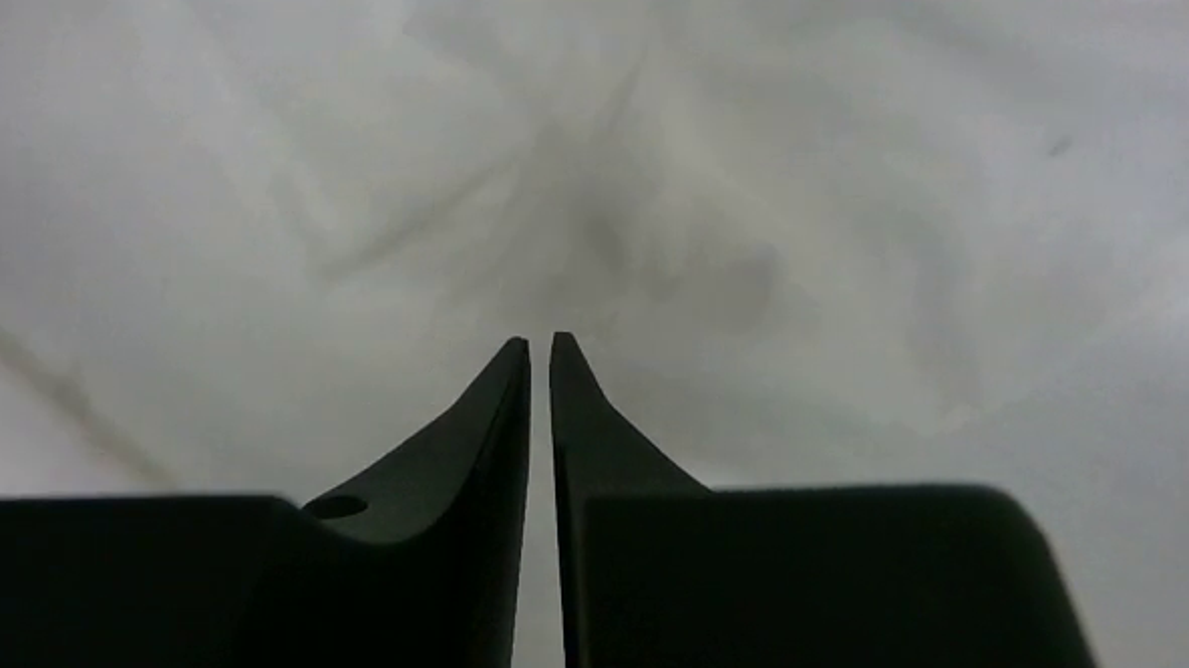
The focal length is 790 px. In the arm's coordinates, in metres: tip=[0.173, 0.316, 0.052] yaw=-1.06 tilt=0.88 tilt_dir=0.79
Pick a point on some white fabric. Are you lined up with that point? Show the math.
White fabric: pixel (779, 81)
Where the gripper would land if lowered straight down: (598, 327)
Offset right in the picture ~ 0.041 m
Offset up in the picture ~ 0.054 m
Picture right, in the arm's axes = (cos(yaw), sin(yaw)) = (cos(-1.06), sin(-1.06)) = (0.489, -0.872)
Picture up, in the arm's axes = (-sin(yaw), cos(yaw)) = (0.872, 0.489)
Move = offset right * picture right + offset up * picture up = 0.041 * (0.489, -0.872) + 0.054 * (0.872, 0.489) = (0.067, -0.009) m
Target = tip + move = (0.173, 0.316) + (0.067, -0.009) = (0.240, 0.307) m
Length of the move = sqrt(0.067**2 + (-0.009)**2) = 0.068 m
Lined up (within 0.02 m)? 0.068 >= 0.02, so no
